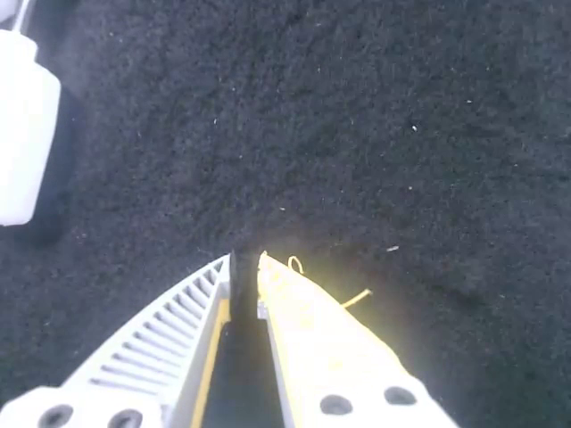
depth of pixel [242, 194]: 13 cm
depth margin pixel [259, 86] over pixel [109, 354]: 5 cm
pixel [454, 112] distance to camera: 14 cm
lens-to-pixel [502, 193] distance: 13 cm
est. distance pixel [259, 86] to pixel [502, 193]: 9 cm
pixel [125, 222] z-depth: 13 cm
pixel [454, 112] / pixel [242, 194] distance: 8 cm
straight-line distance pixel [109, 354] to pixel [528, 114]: 14 cm
